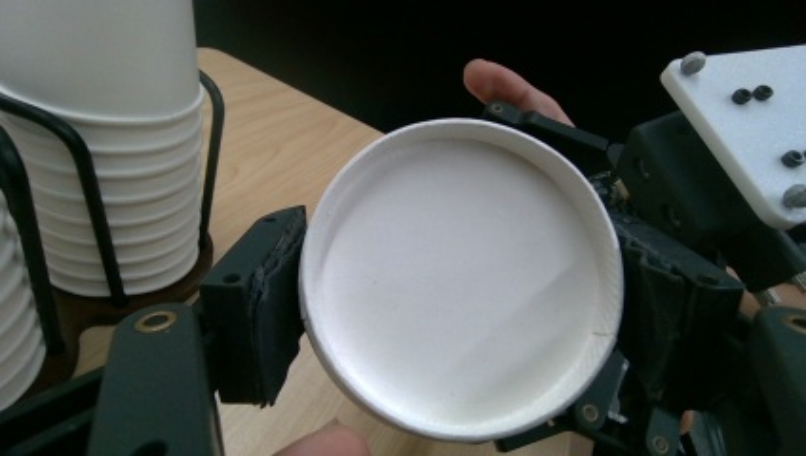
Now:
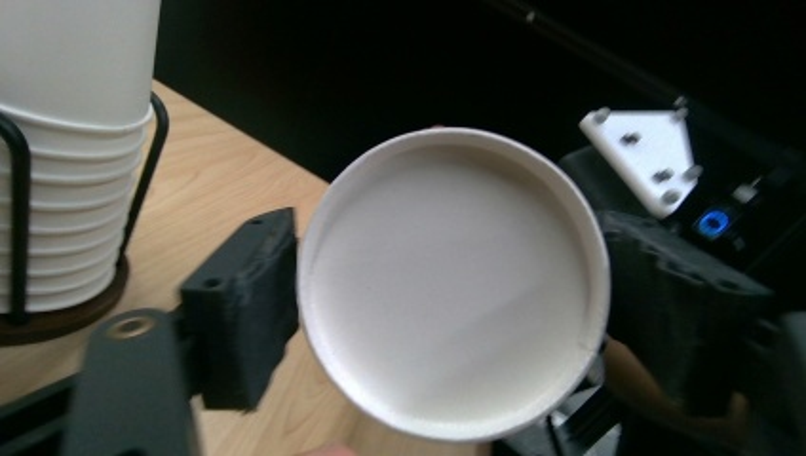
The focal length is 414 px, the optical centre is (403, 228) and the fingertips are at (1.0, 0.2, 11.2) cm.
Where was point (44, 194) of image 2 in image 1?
[112, 189]
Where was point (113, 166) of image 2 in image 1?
[174, 154]
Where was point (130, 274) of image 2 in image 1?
[214, 255]
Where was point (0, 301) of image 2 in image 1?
[101, 286]
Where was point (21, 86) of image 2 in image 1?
[68, 88]
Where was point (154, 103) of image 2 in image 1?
[208, 87]
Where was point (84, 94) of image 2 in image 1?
[128, 87]
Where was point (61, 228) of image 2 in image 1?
[137, 219]
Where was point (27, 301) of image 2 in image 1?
[123, 285]
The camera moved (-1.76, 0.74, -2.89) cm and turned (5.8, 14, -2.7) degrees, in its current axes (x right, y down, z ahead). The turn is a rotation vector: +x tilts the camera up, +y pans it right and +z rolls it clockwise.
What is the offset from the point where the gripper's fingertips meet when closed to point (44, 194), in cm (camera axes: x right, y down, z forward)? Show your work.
In image 1: (112, 189)
Lens distortion: small
Without the rotation = (112, 189) rotated by (-5.8, -14, 2.7) degrees = (-70, 207)
Parallax in x = -70 - 44 = -114 px
Pixels from centre = -70 - 403 = -473 px
Depth = (focal length * move right - pixels from centre * move ahead) / parallax = (414 * (-1.76) - (-473) * (-2.89)) / (-114) = (-728.64 - 1366.97) / (-114) = -2095.61 / (-114) = 18.4 cm
Right of the camera = (x - centre x) * depth / focal length = (44 - 403) * 18.4 / 414 = -16.0 cm
Down from the camera = (y - centre y) * depth / focal length = (194 - 228) * 18.4 / 414 = -1.5 cm
Offset = (right, down, depth) - fingertips = (-16.0, -1.5, 18.4) - (1.0, 0.2, 11.2) = (-17.0, -1.7, 7.2) cm
Would the fingertips close on that exact spot? no
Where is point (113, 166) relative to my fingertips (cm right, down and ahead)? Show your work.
In image 1: (174, 154)
Lens distortion: small
Without the rotation = (174, 154) rotated by (-5.8, -14, 2.7) degrees = (27, 172)
Parallax in x = 27 - 113 = -86 px
Pixels from centre = 27 - 403 = -376 px
Depth = (focal length * move right - pixels from centre * move ahead) / parallax = (414 * (-1.76) - (-376) * (-2.89)) / (-86) = (-728.64 - 1086.64) / (-86) = -1815.28 / (-86) = 21.1 cm
Right of the camera: about -14.9 cm
Down from the camera: about -3.2 cm
Offset = (right, down, depth) - fingertips = (-14.9, -3.2, 21.1) - (1.0, 0.2, 11.2) = (-15.9, -3.4, 9.9) cm
Would the fingertips close on that exact spot? no
